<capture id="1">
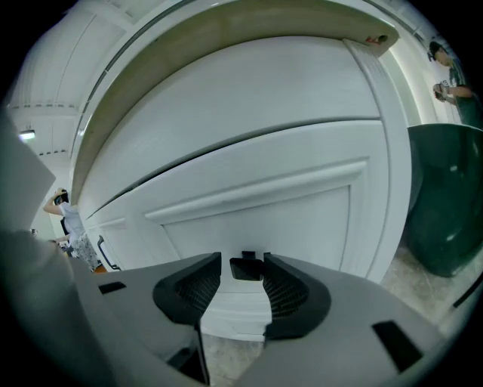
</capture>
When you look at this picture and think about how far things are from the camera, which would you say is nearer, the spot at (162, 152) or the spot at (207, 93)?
the spot at (207, 93)
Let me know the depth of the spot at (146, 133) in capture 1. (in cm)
8.2 cm
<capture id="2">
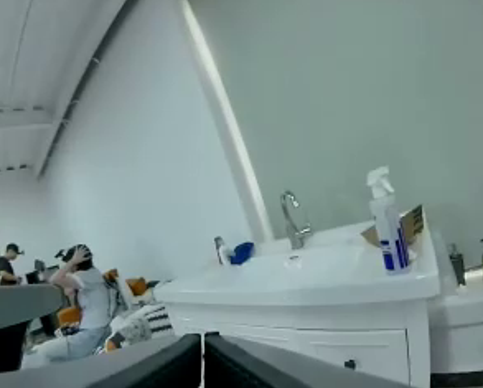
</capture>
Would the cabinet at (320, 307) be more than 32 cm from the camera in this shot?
yes
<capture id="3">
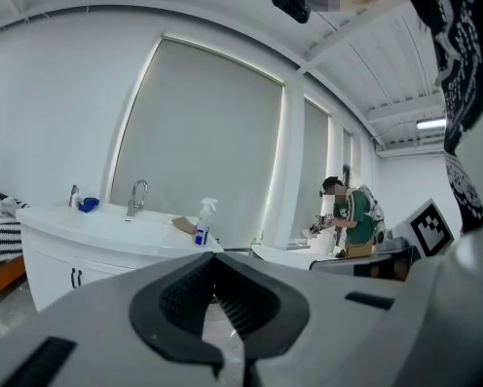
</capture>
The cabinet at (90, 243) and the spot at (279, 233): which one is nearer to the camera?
the cabinet at (90, 243)
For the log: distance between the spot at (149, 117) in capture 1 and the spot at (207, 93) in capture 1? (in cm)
6.3 cm
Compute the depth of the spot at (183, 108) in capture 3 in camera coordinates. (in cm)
114.7 cm
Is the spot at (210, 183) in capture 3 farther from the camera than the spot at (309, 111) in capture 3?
no
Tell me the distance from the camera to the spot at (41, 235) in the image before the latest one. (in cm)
339.7 cm
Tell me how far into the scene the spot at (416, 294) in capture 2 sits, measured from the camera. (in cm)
44.9 cm
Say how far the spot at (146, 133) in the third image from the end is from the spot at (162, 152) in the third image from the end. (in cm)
2.9 cm
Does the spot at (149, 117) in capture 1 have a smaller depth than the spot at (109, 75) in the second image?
yes
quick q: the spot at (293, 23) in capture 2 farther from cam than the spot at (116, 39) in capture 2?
no
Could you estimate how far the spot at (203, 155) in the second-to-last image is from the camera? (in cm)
141.9 cm
